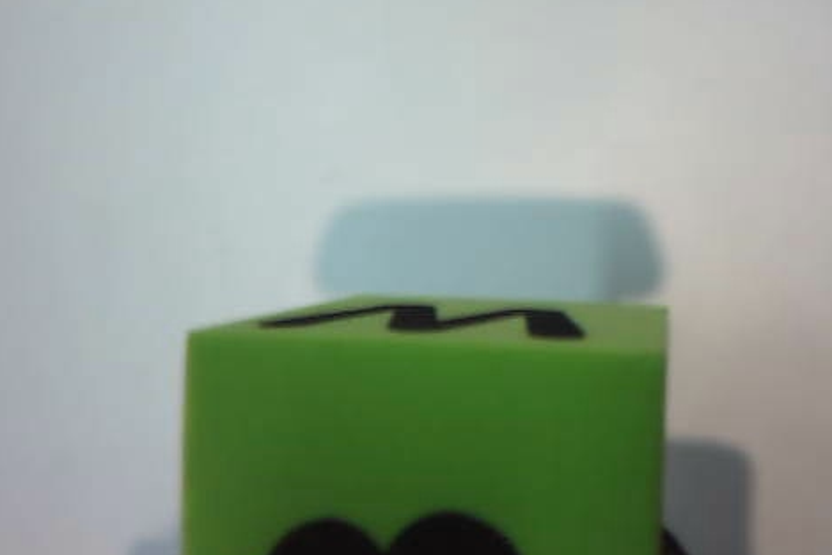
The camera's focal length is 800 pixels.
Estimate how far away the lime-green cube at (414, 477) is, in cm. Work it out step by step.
True size ~ 4.8 cm
Opposite edges: (185, 477), (660, 477)
Apparent size = 660 - 185 = 475 px
Distance = focal length * true size / apparent size = 800 * 4.8 / 475 = 8.1 cm
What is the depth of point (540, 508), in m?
0.08
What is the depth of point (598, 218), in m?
0.20
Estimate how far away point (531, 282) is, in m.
0.20
